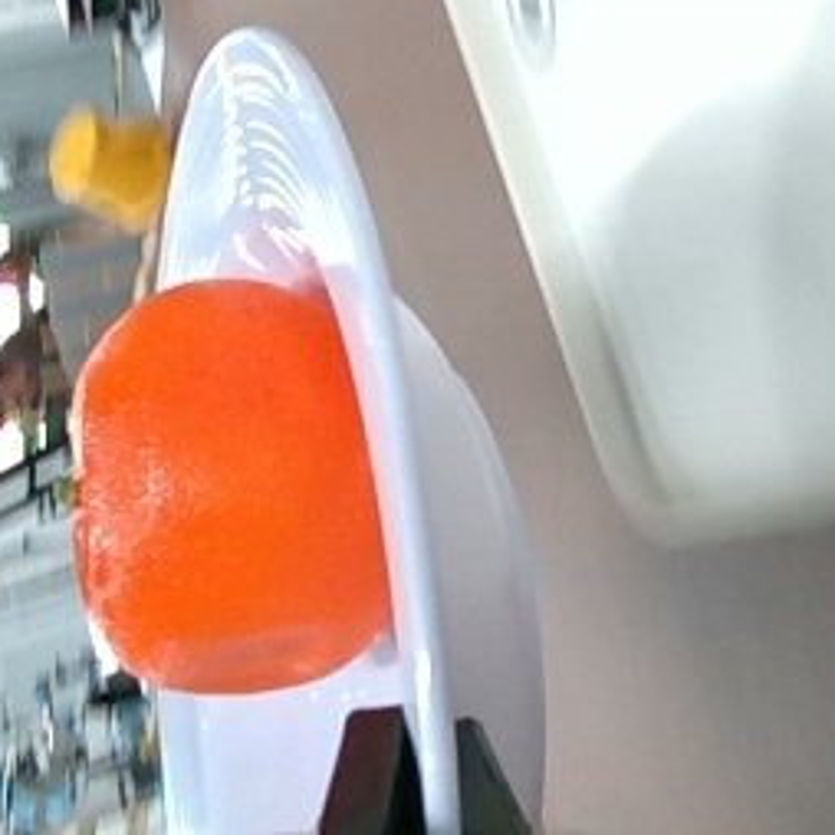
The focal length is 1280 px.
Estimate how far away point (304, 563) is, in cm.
20.5
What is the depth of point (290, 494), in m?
0.203
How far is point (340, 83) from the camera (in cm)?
63.5
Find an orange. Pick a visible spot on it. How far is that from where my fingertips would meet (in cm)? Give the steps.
Where the fingertips would meet: at (433, 777), depth ≈ 16.4 cm
Orange: at (228, 540), depth ≈ 20.0 cm
Ahead = object depth − fingertip depth = 20.0 − 16.4 = 3.6 cm
Right of the fingertips ≈ -3.5 cm
Down from the fingertips ≈ -2.4 cm
Straight-line distance = √(ahead² + right² + down²) = √(3.6² + (-3.5)² + (-2.4)²) = 5.6 cm
